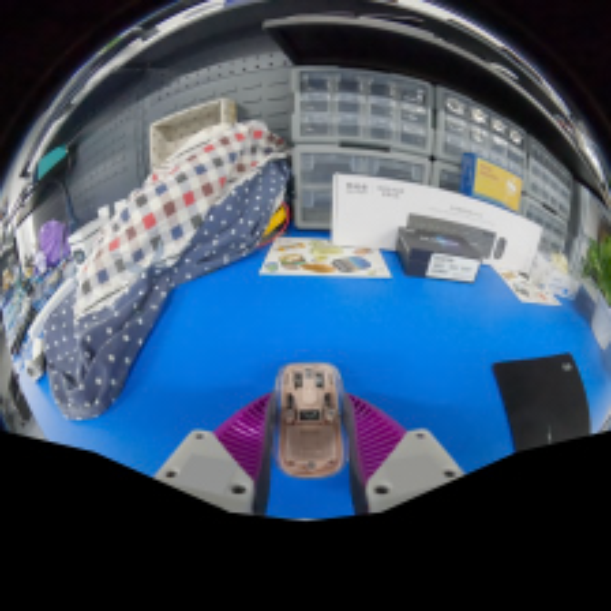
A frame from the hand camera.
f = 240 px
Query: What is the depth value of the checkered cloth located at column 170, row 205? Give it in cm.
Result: 29.3
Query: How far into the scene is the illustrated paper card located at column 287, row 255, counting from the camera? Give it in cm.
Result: 42.8
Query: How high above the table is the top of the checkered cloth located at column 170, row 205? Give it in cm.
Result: 23.9
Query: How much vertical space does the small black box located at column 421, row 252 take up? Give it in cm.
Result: 5.6
